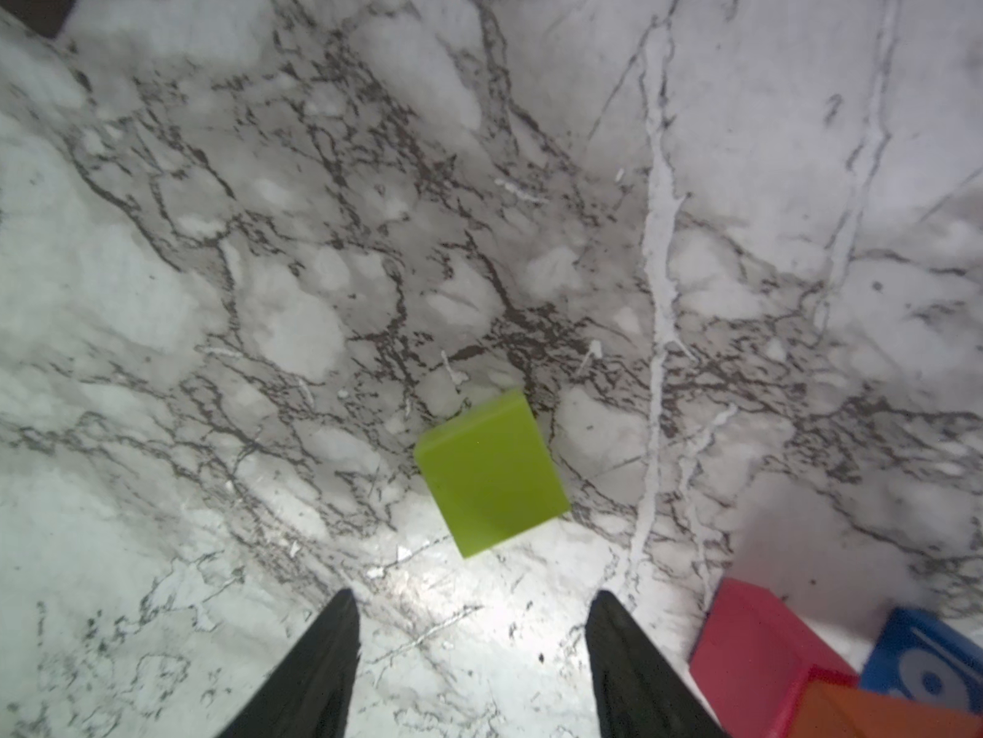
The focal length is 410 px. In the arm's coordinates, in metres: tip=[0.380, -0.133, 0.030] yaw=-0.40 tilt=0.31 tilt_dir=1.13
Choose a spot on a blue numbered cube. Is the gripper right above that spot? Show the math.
Blue numbered cube: at (931, 665)
Where the gripper would land: (466, 550)
Error right in the picture: about 0.125 m
Error up in the picture: about -0.023 m
Picture right, in the arm's axes = (cos(yaw), sin(yaw)) = (cos(-0.40), sin(-0.40)) = (0.921, -0.389)
Picture up, in the arm's axes = (-sin(yaw), cos(yaw)) = (0.389, 0.921)
Move = error right * picture right + error up * picture up = 0.125 * (0.921, -0.389) + (-0.023) * (0.389, 0.921) = (0.106, -0.070) m
Goal = tip + move = (0.380, -0.133) + (0.106, -0.070) = (0.486, -0.203) m
Length of the move = sqrt(0.106^2 + (-0.070)^2) = 0.127 m
Lined up (within 0.02 m)? 0.127 >= 0.02, so no
